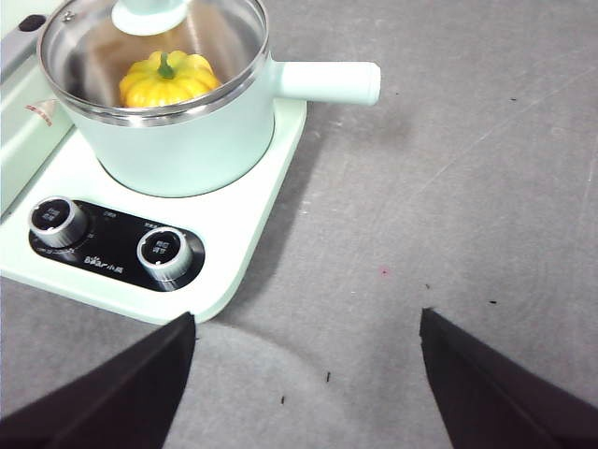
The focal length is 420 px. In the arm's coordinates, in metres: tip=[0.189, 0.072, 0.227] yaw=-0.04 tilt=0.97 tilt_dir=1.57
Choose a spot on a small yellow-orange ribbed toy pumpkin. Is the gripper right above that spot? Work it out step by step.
Small yellow-orange ribbed toy pumpkin: pixel (166, 79)
Spot straight below the gripper: (323, 435)
Gap right in the picture ~ -0.114 m
Gap up in the picture ~ 0.229 m
Picture right, in the arm's axes = (cos(yaw), sin(yaw)) = (cos(-0.04), sin(-0.04)) = (0.999, -0.040)
Picture up, in the arm's axes = (-sin(yaw), cos(yaw)) = (0.040, 0.999)
Move = gap right * picture right + gap up * picture up = -0.114 * (0.999, -0.040) + 0.229 * (0.040, 0.999) = (-0.105, 0.233) m
Goal = tip + move = (0.189, 0.072) + (-0.105, 0.233) = (0.084, 0.305) m
Length of the move = sqrt((-0.105)**2 + 0.233**2) = 0.256 m
Lined up (within 0.02 m)? 0.256 >= 0.02, so no
